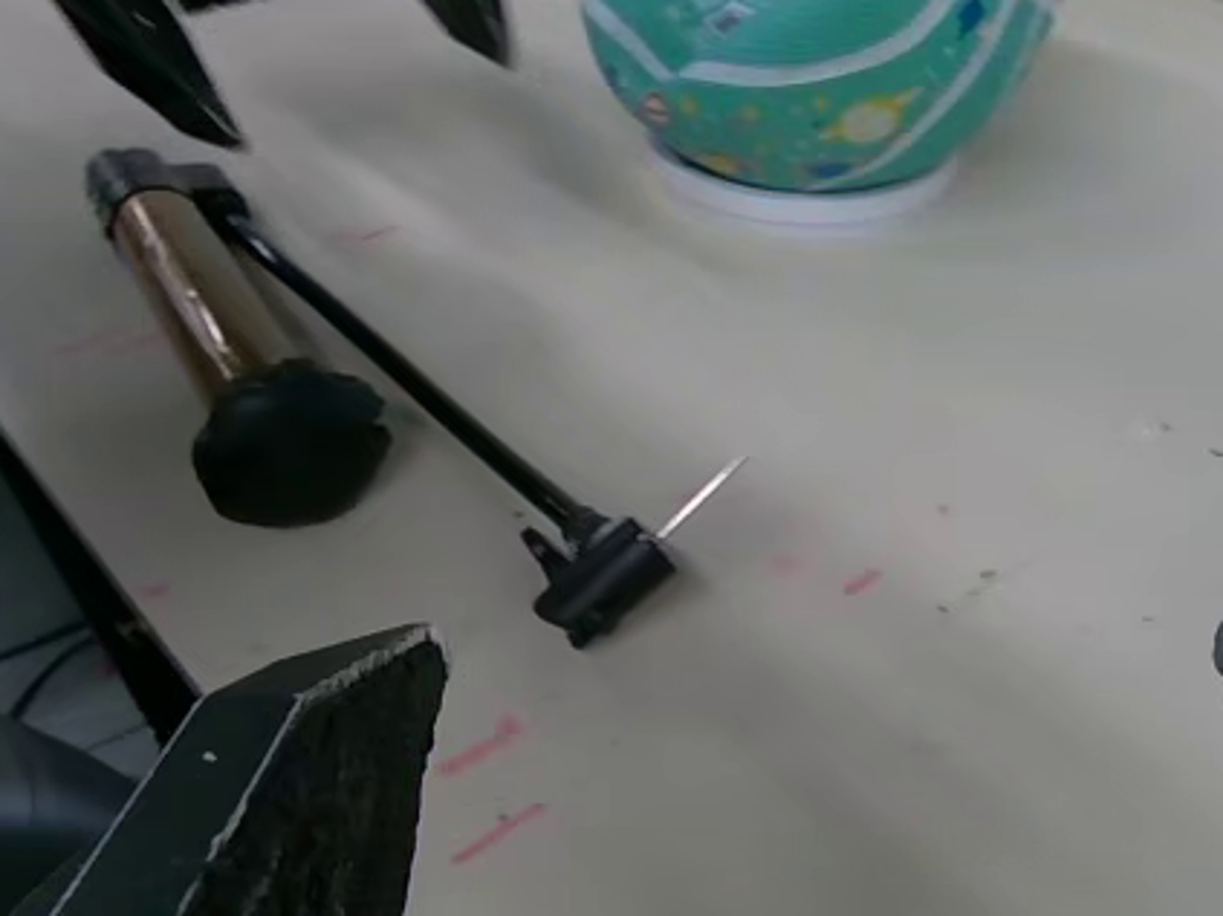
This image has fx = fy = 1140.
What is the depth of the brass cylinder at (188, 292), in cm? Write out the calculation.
Actual size ~ 2.9 cm
Endpoints: (156, 313), (239, 261)
Apparent size = sqrt((239 - 156)**2 + (313 - 261)**2) = 98 px
Depth = focal length * actual size / apparent size = 1140 * 2.9 / 98 = 33.7 cm
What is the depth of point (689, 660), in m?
0.264
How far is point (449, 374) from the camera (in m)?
0.334
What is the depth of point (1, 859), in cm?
41.4
